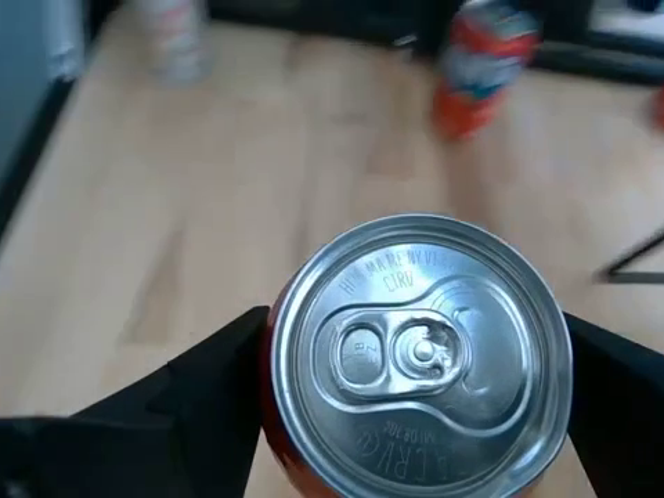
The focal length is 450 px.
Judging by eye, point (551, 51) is 51.4 centimetres from the camera.
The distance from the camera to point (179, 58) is 42.1 centimetres.
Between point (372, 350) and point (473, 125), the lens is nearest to point (372, 350).
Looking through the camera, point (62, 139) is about 41.2 centimetres away.
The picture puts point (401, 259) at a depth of 8.9 centimetres.
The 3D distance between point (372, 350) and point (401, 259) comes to 1.9 centimetres.
